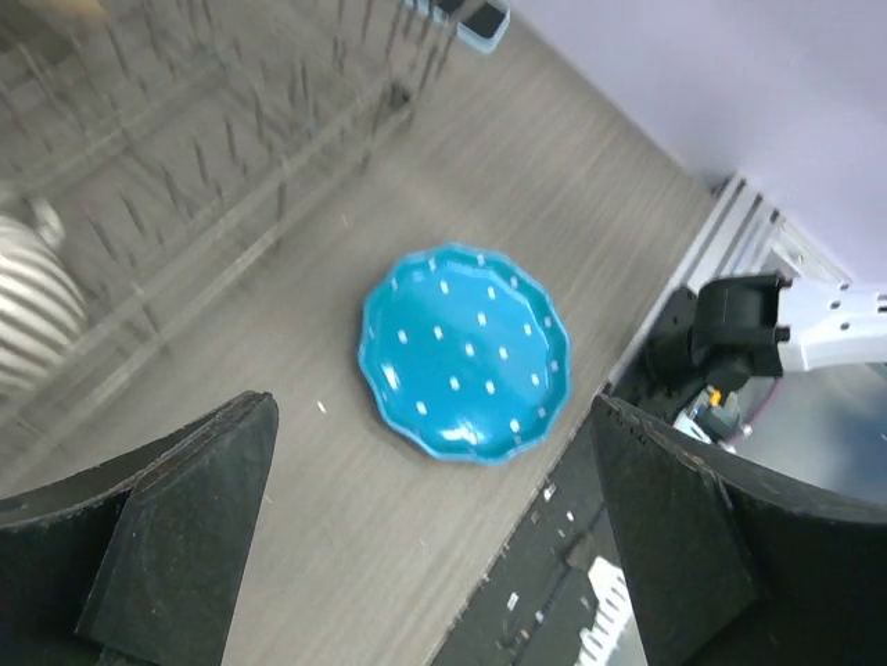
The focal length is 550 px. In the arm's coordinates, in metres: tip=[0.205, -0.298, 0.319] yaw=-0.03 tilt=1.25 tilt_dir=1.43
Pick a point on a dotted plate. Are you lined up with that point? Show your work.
Dotted plate: pixel (463, 354)
Where the gripper would land if lowered straight down: (315, 488)
Offset right in the image ≈ 0.119 m
Offset up in the image ≈ 0.117 m
Image right, in the arm's axes = (cos(yaw), sin(yaw)) = (cos(-0.03), sin(-0.03)) = (1.000, -0.030)
Image up, in the arm's axes = (-sin(yaw), cos(yaw)) = (0.030, 1.000)
Move = offset right × image right + offset up × image up = 0.119 × (1.000, -0.030) + 0.117 × (0.030, 1.000) = (0.123, 0.113) m
Goal = tip + move = (0.205, -0.298) + (0.123, 0.113) = (0.328, -0.185) m
Length of the move = √(0.123² + 0.113²) = 0.167 m
Lined up (within 0.02 m)? 0.167 ≥ 0.02, so no
